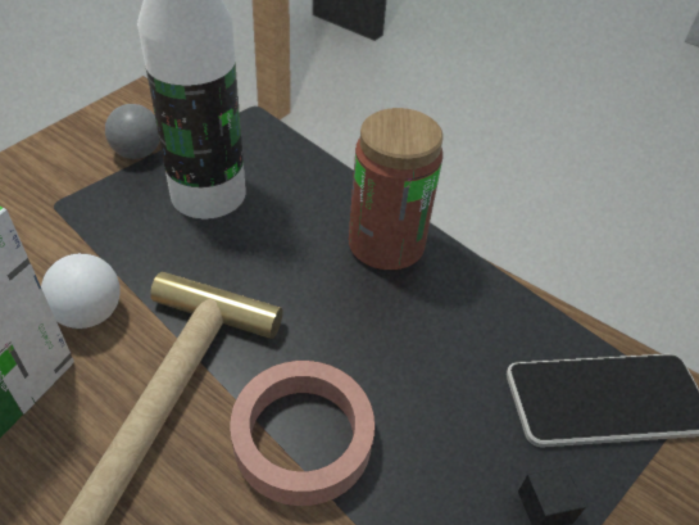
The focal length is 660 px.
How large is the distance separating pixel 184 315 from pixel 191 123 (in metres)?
0.164

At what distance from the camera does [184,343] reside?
508mm

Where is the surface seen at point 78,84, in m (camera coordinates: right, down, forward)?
(-0.982, -0.647, 2.340)

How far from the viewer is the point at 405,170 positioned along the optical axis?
520 millimetres

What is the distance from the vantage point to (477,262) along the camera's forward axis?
0.619 meters

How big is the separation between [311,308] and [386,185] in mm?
128

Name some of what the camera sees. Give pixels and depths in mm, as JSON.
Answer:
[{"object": "hammer", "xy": [130, 446], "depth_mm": 449}, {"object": "ball", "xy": [81, 290], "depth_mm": 503}, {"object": "jar", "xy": [394, 186], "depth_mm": 526}, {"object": "phone", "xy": [608, 401], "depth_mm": 516}]

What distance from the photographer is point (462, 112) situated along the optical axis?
2.339m

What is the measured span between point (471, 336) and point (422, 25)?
8.018ft

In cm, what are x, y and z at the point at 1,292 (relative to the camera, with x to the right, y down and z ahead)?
(-22.6, 1.9, 41.9)

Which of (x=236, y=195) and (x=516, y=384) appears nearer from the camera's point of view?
(x=516, y=384)

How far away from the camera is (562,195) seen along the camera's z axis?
6.763 ft

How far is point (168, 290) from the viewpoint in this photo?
545mm

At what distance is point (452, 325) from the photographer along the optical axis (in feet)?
1.862

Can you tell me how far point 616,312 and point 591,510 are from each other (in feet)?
4.576

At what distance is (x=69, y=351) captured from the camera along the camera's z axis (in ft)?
1.730
